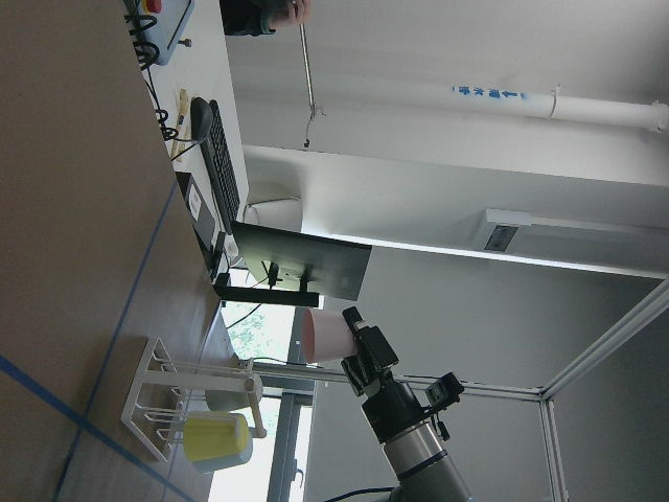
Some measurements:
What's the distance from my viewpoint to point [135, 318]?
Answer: around 2.3 ft
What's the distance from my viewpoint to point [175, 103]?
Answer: around 3.4 ft
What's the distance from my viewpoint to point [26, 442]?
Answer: around 1.5 ft
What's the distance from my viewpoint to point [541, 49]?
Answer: around 8.6 ft
